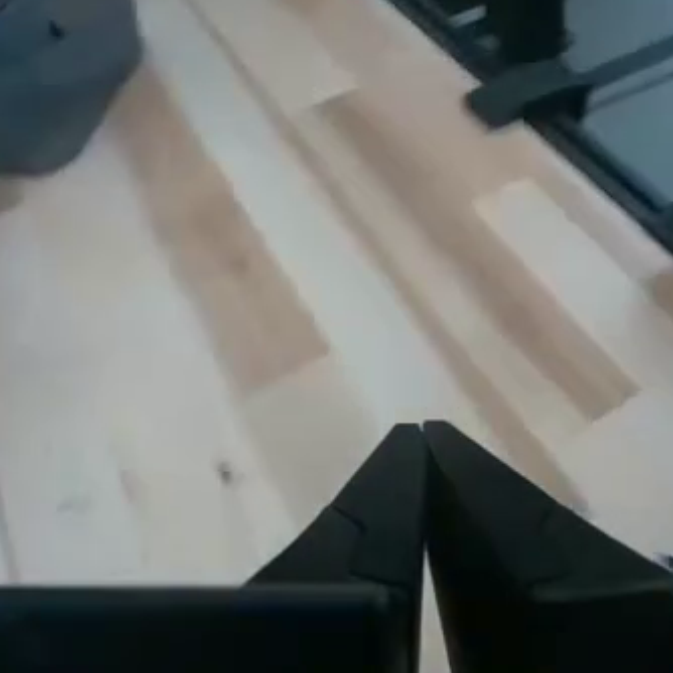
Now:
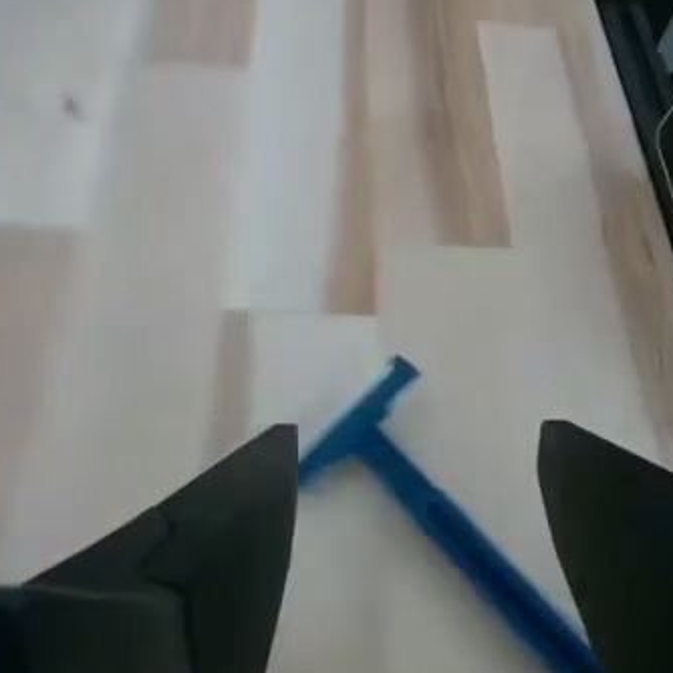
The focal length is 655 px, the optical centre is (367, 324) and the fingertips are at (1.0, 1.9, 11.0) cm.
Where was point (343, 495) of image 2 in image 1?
out of view
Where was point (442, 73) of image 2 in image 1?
[480, 267]
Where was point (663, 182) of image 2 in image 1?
out of view
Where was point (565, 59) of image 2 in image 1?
[555, 200]
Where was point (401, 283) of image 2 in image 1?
[591, 475]
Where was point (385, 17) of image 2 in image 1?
[400, 239]
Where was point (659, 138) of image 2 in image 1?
out of view
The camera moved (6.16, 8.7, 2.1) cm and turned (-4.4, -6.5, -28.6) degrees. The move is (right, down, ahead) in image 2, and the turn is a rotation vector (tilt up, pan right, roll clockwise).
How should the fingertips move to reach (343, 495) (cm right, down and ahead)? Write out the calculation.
Match in image 1: out of view, so can't triangulate
Depth by eye ≈ 17.6 cm
Right of the camera = (x − centre x) × depth ÷ focal length = (343 − 367) × 17.6 ÷ 655 = -0.6 cm
Down from the camera = (y − centre y) × depth ÷ focal length = (495 − 324) × 17.6 ÷ 655 = 4.6 cm
From the fingertips = (right, down, depth) − fingertips = (-0.6, 4.6, 17.6) − (1.0, 1.9, 11.0) = (-1.6, 2.7, 6.6) cm
Would closing now pinch that exact spot? no
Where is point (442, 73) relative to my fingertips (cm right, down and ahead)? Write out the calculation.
Match in image 1: (480, 267)
Lens distortion: small
Without the rotation = (480, 267) rotated by (4.4, 6.5, 28.6) degrees = (583, 298)
Shift in y = 298 − 73 = 225 px
Pixels from centre = 298 − 324 = -26 px
Depth = (focal length × move down − pixels from centre × move ahead) ÷ shift = (655 × 8.7 − (-26) × 2.1) ÷ 225 = (5698.5 − (-54.6)) ÷ 225 = 5753.1 ÷ 225 = 25.6 cm
Right of the camera = (x − centre x) × depth ÷ focal length = (442 − 367) × 25.6 ÷ 655 = 2.9 cm
Down from the camera = (y − centre y) × depth ÷ focal length = (73 − 324) × 25.6 ÷ 655 = -9.8 cm
From the fingertips = (right, down, depth) − fingertips = (2.9, -9.8, 25.6) − (1.0, 1.9, 11.0) = (1.9, -11.7, 14.6) cm
Would closing now pinch that exact spot? no
